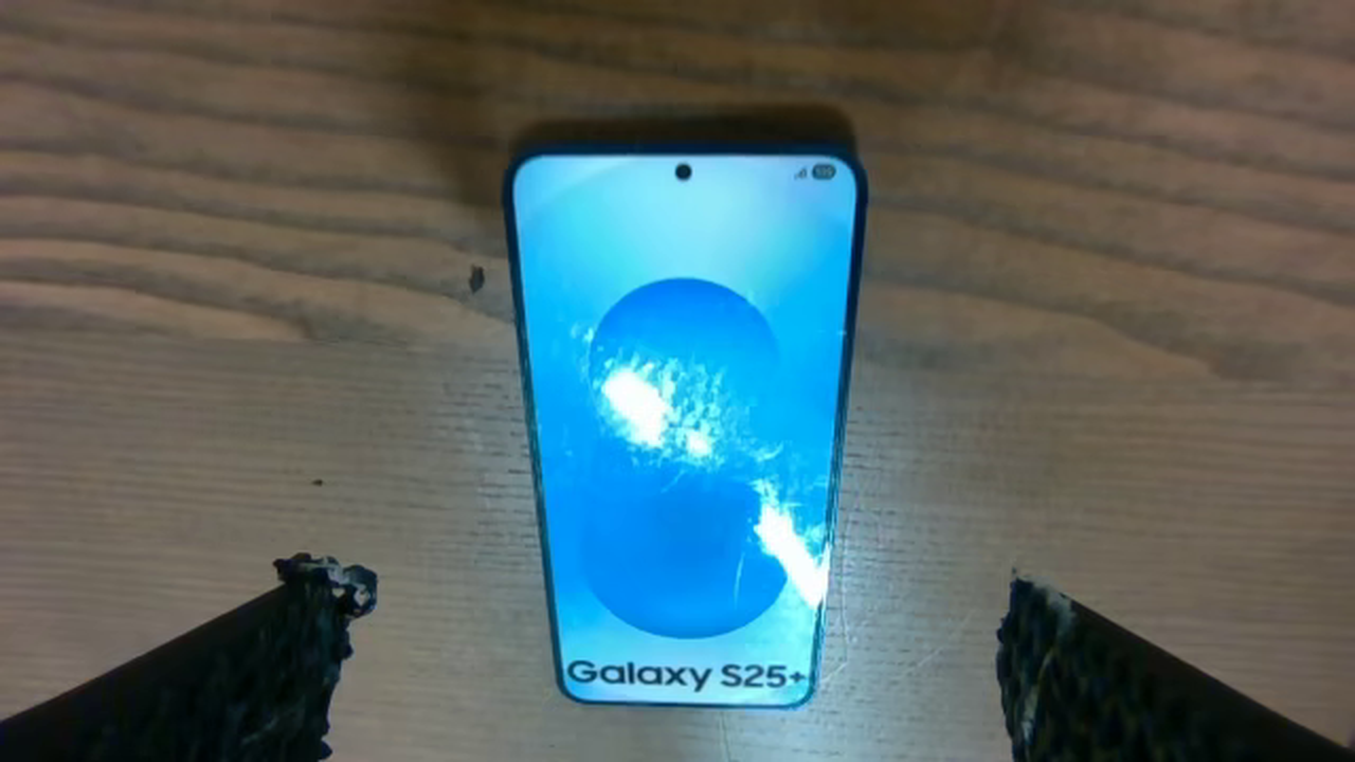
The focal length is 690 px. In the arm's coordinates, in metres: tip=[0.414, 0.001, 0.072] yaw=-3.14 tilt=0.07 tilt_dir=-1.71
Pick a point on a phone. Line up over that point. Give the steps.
Phone: pixel (684, 246)
Where the gripper would land: (676, 408)
Error right in the picture ≈ 0.001 m
Error up in the picture ≈ 0.038 m
Picture right, in the arm's axes = (cos(yaw), sin(yaw)) = (cos(-3.14), sin(-3.14)) = (-1.000, -0.002)
Picture up, in the arm's axes = (-sin(yaw), cos(yaw)) = (0.002, -1.000)
Move = error right × picture right + error up × picture up = 0.001 × (-1.000, -0.002) + 0.038 × (0.002, -1.000) = (-0.001, -0.038) m
Target = tip + move = (0.414, 0.001) + (-0.001, -0.038) = (0.413, -0.037) m
Distance to move = √((-0.001)² + (-0.038)²) = 0.038 m
Already lined up (within 0.02 m)? 0.038 ≥ 0.02, so no
